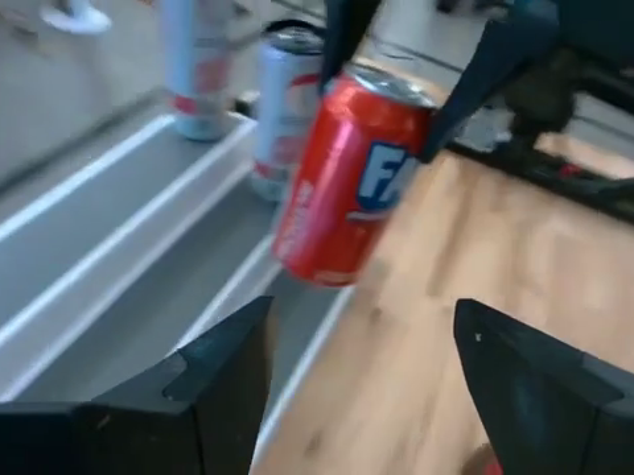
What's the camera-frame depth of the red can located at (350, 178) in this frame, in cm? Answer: Around 21.7 cm
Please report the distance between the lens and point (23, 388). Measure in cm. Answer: Around 27.7 cm
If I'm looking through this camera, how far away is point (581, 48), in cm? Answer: Around 16.1 cm
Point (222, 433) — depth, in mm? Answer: Around 69 mm
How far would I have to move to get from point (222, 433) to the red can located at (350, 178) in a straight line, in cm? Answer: Around 16.4 cm
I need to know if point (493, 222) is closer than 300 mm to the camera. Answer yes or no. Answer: No
